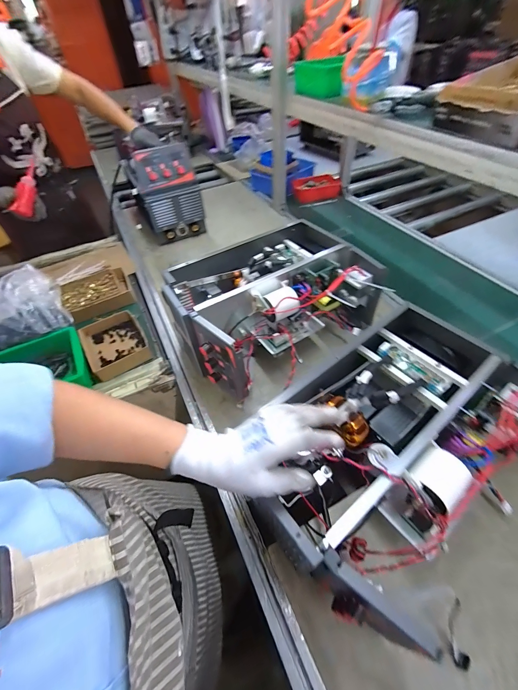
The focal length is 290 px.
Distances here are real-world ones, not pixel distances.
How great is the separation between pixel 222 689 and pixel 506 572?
0.84 metres

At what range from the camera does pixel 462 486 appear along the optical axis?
0.37m

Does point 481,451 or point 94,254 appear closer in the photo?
point 481,451

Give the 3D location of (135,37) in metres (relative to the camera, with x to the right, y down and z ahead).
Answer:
(-0.741, -1.856, 1.721)

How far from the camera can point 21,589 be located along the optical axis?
15.3 cm

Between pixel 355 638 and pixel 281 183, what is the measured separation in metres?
1.37

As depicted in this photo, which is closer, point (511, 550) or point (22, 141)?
point (511, 550)

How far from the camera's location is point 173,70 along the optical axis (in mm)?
1899

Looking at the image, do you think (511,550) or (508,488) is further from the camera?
(508,488)

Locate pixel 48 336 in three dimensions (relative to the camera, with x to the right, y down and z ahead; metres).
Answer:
(-0.531, -0.022, 0.721)

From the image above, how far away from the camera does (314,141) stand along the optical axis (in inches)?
72.40

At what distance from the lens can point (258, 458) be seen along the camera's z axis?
296mm

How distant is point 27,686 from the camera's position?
5.85 inches

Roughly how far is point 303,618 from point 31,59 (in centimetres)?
158.7

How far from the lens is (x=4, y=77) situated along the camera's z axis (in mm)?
891

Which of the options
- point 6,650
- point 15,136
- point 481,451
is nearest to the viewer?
point 6,650

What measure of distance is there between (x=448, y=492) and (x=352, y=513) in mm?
136

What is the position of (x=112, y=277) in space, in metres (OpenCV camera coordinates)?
(-0.470, -0.216, 0.917)

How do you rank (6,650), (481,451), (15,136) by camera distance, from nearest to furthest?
(6,650) < (481,451) < (15,136)

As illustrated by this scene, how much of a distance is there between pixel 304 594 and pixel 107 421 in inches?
15.39

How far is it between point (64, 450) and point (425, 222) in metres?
1.46

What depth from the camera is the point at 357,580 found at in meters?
0.30

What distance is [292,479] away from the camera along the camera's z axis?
306mm
